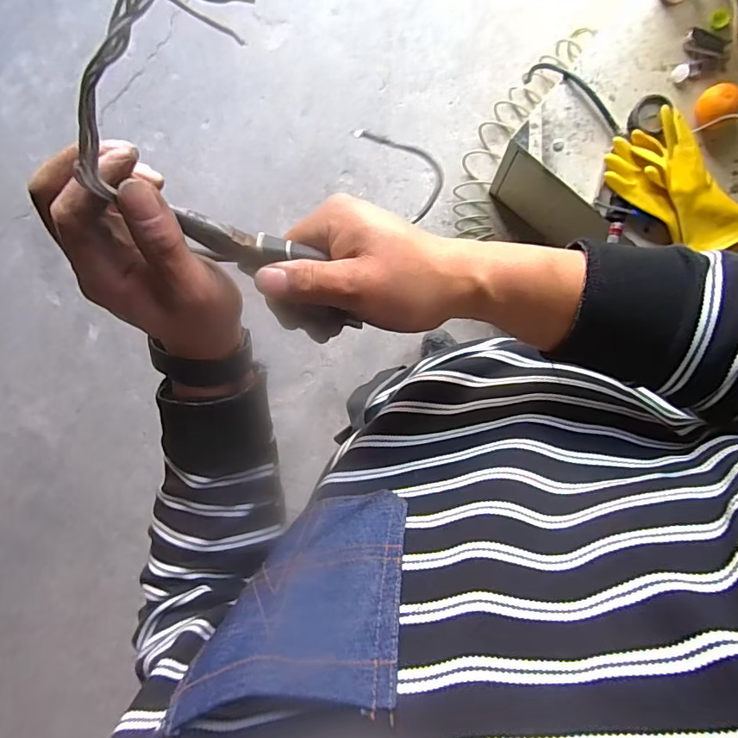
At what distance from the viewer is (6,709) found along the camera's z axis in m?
1.589

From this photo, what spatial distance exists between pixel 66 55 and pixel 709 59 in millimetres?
1454

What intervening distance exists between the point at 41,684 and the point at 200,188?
1.641m

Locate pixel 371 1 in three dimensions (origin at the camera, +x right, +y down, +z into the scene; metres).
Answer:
(0.005, -0.873, 1.138)

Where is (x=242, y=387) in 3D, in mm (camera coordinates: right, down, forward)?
(-86, 12, 330)

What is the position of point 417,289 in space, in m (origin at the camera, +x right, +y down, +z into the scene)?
(0.026, -0.043, 0.261)

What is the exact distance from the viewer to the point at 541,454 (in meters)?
0.311

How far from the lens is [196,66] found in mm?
1209

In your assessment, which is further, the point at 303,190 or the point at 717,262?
the point at 303,190

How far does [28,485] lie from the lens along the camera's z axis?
1.439 m

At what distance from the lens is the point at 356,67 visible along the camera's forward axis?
1164 mm

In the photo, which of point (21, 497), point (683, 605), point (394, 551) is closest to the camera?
point (683, 605)

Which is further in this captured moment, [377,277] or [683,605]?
[377,277]

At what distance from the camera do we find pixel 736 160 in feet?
2.438

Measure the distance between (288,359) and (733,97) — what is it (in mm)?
1042

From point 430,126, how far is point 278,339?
66.3cm

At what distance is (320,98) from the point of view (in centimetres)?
119.1

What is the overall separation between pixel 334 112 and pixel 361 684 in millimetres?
1267

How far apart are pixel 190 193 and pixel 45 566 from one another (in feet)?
3.993

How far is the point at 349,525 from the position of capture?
0.891ft

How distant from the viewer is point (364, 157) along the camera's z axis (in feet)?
4.005

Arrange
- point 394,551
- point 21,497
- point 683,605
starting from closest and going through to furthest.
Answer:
point 683,605 < point 394,551 < point 21,497

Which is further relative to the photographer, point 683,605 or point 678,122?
point 678,122
